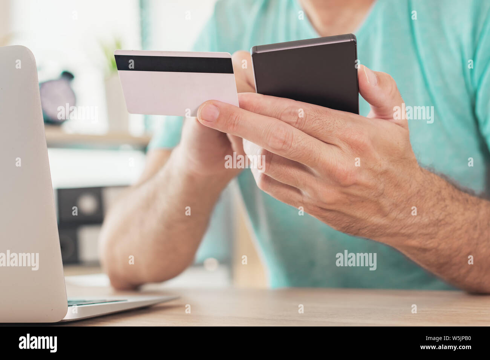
Input: Figure out the length of the white credit card at (x=174, y=80).
Output: approximately 8.1 centimeters
